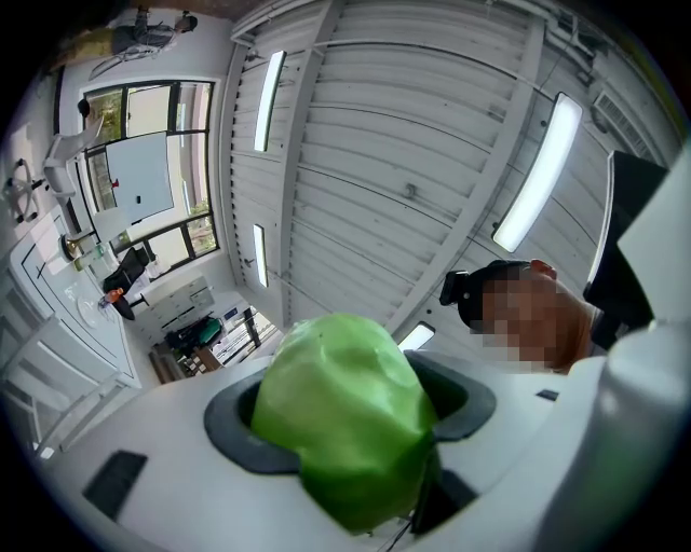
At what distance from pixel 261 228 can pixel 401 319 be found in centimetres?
215.2

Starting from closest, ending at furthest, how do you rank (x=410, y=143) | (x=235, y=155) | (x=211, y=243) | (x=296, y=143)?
(x=410, y=143), (x=296, y=143), (x=235, y=155), (x=211, y=243)

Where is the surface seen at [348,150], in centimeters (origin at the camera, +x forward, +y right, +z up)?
(137.4, 0.1, 123.8)

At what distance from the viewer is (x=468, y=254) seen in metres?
1.307

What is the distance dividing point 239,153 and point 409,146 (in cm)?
272.6

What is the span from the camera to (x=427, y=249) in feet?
4.868

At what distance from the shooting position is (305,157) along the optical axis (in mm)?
1617

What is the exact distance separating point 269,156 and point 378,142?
154.9 cm

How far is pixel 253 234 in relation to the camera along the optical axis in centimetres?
284.2

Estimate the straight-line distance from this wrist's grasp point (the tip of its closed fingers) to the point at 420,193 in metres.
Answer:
1.539

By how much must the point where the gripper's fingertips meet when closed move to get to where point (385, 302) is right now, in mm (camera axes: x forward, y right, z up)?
(1928, 476, -290)

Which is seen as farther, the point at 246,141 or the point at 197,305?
the point at 197,305

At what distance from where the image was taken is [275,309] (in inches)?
151.39

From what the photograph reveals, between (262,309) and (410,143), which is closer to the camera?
(410,143)

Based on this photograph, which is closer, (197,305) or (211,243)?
(197,305)

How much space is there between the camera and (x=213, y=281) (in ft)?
10.902

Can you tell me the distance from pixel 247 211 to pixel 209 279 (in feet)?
6.657

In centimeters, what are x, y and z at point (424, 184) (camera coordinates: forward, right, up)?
(122.8, 66.3, 78.8)

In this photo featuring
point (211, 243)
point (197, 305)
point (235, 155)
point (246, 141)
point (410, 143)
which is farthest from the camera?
point (211, 243)

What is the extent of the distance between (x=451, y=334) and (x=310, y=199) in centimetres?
240.8

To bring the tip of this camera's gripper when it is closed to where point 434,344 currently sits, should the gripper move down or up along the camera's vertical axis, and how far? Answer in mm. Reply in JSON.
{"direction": "down", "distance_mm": 871}

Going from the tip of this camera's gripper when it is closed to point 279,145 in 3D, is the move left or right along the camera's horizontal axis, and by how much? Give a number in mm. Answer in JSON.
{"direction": "left", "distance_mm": 891}

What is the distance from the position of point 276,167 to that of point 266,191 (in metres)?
0.443

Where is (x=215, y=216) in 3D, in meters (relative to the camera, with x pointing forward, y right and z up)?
(2.800, -2.827, 1.274)

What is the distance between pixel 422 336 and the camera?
5.002 feet

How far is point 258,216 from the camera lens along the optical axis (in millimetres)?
2497

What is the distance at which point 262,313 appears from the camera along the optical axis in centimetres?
376.3
